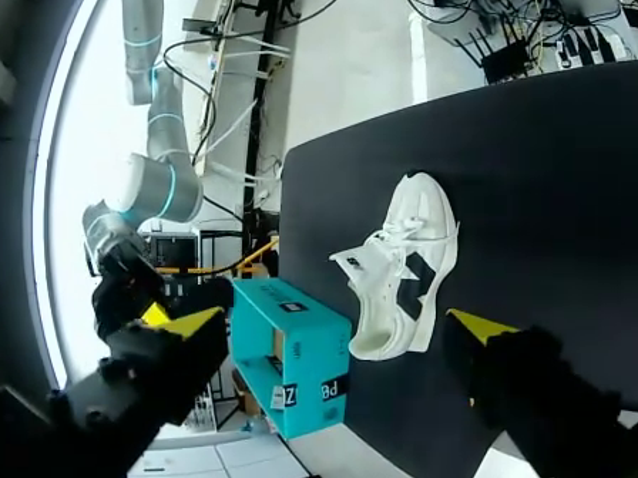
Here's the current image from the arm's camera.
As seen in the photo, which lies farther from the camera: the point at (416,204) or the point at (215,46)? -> The point at (215,46).
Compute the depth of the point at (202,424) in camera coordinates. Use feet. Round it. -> 9 ft.
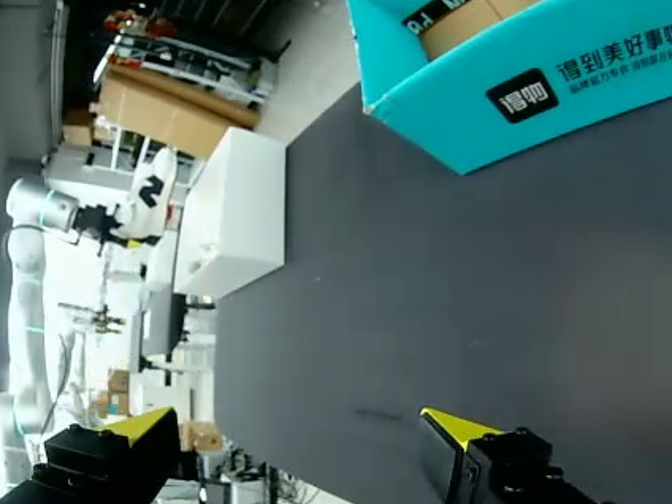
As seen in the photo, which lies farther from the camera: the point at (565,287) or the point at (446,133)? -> The point at (446,133).
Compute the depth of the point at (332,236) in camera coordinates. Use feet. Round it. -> 2 ft.
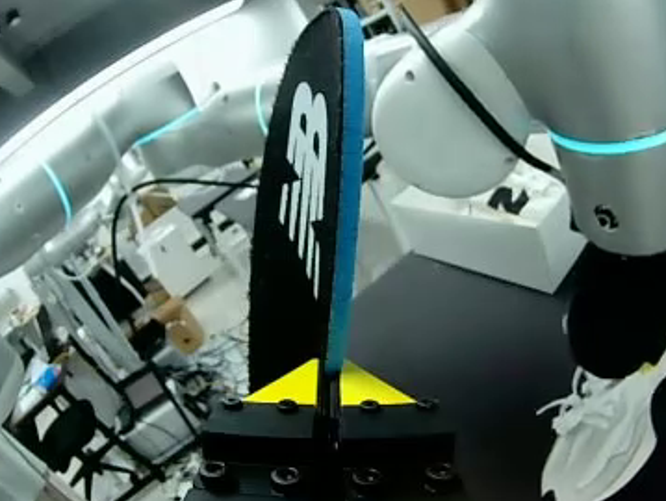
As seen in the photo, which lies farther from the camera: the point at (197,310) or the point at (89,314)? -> The point at (197,310).
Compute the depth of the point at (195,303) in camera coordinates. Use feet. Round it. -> 12 ft.
